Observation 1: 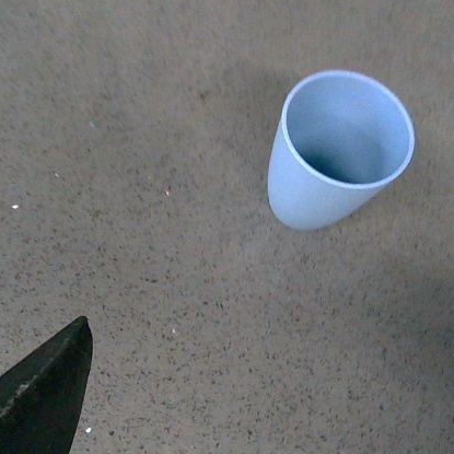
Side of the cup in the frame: right.
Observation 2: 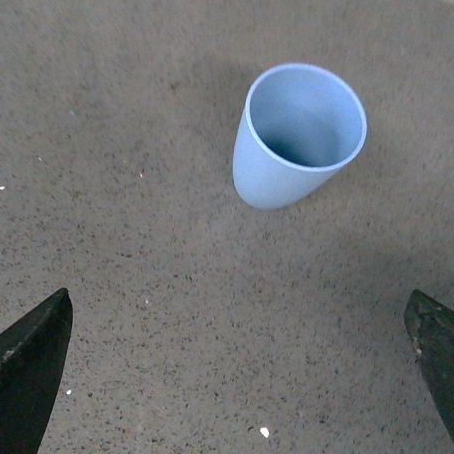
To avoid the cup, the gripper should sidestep left.
